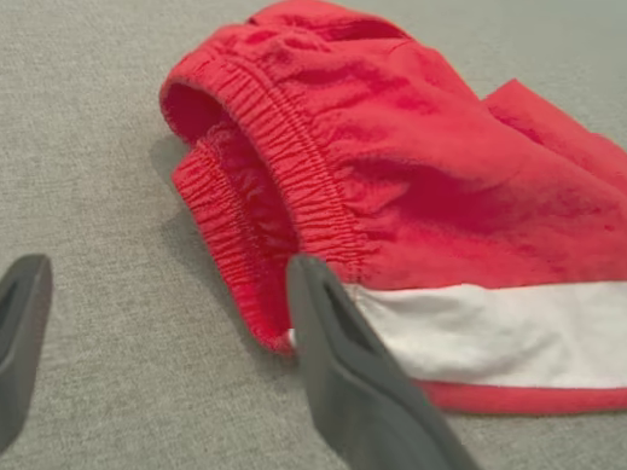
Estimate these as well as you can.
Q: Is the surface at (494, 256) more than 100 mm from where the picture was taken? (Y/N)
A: Y
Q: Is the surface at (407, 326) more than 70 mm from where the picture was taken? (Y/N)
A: Y
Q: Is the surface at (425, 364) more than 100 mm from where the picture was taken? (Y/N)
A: Y
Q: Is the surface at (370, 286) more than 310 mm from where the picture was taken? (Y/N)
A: N
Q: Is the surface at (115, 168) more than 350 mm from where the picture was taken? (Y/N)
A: N
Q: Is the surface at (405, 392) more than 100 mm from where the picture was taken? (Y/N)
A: N
